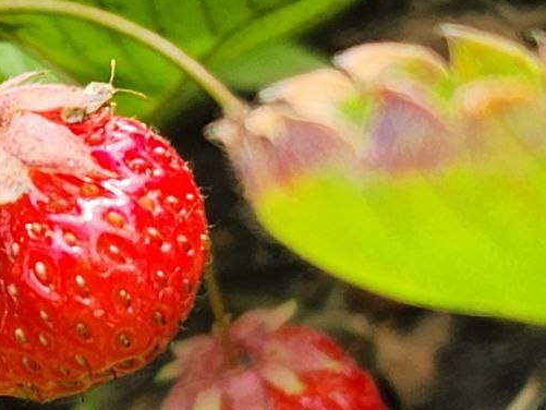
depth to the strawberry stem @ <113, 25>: 19.9 centimeters.
